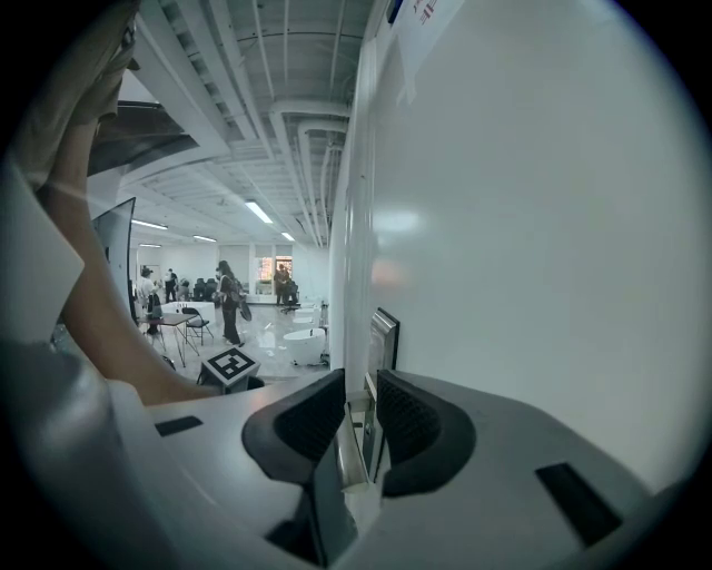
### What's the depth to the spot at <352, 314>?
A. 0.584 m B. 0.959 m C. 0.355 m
C

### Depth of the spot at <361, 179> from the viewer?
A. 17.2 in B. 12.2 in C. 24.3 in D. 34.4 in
B

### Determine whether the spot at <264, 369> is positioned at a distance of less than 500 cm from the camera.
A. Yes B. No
A

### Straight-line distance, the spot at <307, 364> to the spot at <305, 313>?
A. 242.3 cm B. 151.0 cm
B

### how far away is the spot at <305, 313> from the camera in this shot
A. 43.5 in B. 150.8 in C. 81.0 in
B

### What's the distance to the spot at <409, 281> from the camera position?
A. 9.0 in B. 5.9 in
B

